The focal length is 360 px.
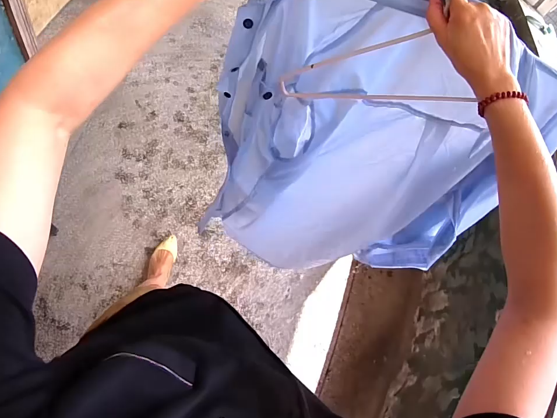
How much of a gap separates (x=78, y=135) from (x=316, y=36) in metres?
1.282

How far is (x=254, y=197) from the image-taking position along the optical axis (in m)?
0.722

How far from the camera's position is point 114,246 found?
50.49 inches

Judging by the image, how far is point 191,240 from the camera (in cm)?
137.5

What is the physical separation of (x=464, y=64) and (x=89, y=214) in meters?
1.367

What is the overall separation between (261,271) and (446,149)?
3.544 ft

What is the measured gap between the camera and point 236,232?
0.834 meters

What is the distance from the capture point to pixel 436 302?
1.420m

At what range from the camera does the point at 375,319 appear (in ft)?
5.054

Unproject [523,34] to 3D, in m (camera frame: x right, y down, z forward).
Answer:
(1.037, -0.695, 1.098)

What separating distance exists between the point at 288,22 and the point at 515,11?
1.479m

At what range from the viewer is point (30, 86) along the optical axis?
179mm

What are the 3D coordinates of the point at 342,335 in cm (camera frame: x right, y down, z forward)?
(28.3, 54.6, 147.3)

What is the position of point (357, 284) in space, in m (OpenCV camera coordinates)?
(0.353, 0.335, 1.551)

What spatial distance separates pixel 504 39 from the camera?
27.7 cm

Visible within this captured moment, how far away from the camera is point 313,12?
14.69 inches

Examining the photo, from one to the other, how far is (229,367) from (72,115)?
9.53 inches
